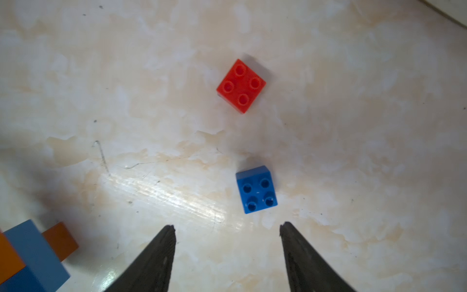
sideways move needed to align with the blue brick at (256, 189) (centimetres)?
2.5 centimetres to the right.
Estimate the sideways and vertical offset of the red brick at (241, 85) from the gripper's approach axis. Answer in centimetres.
1.0 centimetres to the right / 6.5 centimetres up.
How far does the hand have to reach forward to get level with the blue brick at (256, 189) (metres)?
0.054 metres.
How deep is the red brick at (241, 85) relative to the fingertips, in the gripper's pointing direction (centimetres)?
8.7 centimetres.
